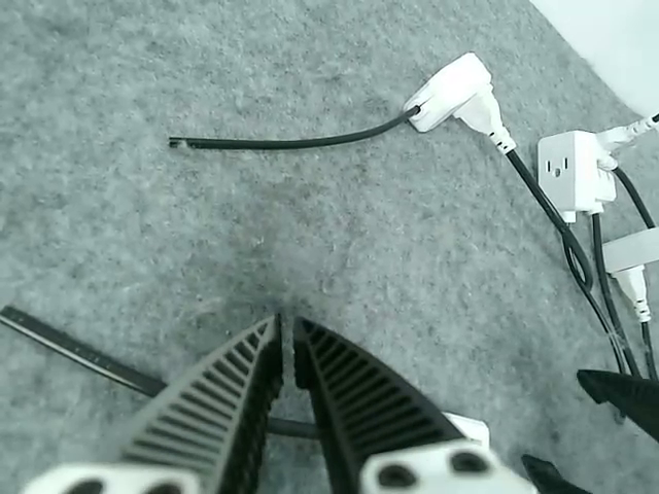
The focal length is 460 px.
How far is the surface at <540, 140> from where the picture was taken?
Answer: approx. 0.305 metres
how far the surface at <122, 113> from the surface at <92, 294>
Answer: approx. 0.067 metres
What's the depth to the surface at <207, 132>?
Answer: approx. 0.185 metres
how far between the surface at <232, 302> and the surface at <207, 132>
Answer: approx. 0.069 metres
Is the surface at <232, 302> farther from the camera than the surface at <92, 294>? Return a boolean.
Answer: true
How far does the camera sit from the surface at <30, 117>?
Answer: approx. 0.152 metres
